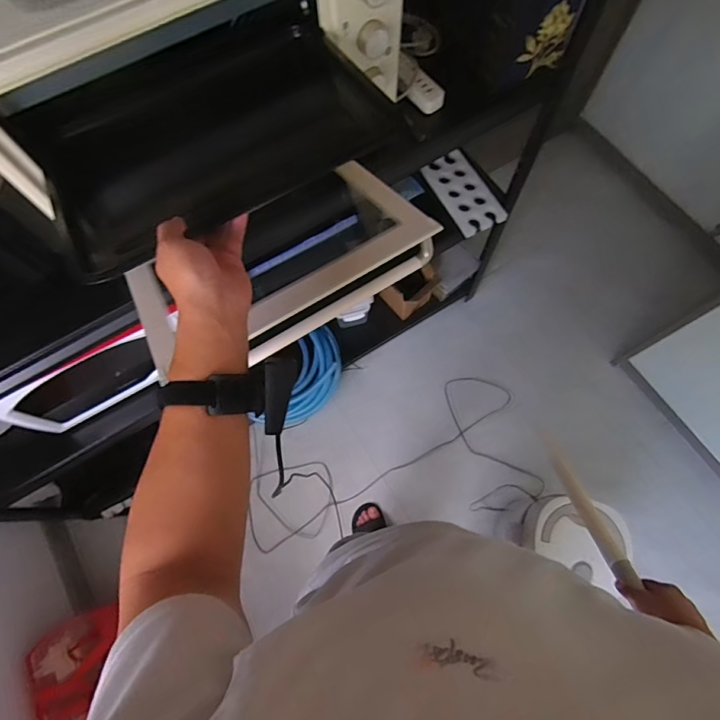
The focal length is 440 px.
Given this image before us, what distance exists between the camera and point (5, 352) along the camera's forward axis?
0.725m

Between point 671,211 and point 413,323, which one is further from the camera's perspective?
point 671,211

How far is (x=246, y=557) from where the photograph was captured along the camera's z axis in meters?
1.363

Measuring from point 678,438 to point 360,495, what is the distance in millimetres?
1077

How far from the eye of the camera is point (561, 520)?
106.7 centimetres

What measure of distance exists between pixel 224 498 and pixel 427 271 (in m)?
1.156

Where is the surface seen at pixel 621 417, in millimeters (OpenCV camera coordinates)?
(900, 199, 1511)

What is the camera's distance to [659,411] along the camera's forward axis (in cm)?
148.4

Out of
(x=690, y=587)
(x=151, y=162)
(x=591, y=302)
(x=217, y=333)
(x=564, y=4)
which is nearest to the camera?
(x=217, y=333)

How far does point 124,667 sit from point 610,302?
182.1 centimetres

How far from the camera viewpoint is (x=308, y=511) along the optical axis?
1437 mm

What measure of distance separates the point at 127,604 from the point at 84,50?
0.553 meters

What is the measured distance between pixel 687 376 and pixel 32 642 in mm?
1858

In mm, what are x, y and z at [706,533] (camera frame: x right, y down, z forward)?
(1106, 554, 1401)

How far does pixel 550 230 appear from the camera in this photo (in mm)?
1699

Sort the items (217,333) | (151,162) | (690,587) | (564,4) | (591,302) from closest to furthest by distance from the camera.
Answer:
1. (217,333)
2. (151,162)
3. (564,4)
4. (690,587)
5. (591,302)

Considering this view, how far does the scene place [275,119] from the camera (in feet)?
2.050

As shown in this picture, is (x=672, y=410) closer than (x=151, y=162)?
No

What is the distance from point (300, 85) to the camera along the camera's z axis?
1.971ft

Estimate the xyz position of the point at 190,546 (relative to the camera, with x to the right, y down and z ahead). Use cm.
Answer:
(-12.9, 14.3, 33.6)

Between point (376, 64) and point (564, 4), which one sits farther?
point (564, 4)

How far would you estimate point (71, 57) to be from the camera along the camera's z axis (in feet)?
1.548

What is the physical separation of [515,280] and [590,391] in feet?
1.551
